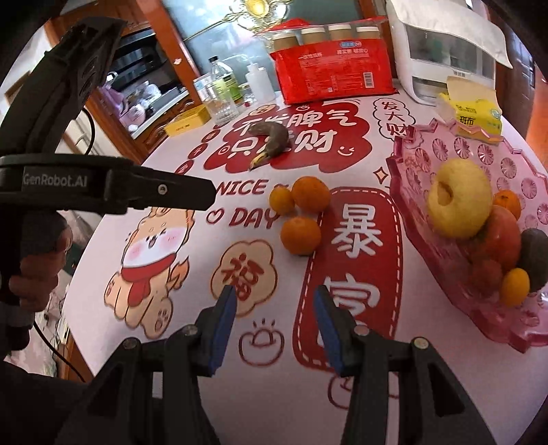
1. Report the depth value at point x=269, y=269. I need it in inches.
approx. 8.7 inches
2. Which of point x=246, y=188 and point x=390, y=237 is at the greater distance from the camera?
point x=246, y=188
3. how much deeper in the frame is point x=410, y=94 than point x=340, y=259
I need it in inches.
approx. 5.0 inches
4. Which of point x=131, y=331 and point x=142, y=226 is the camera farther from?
point x=142, y=226
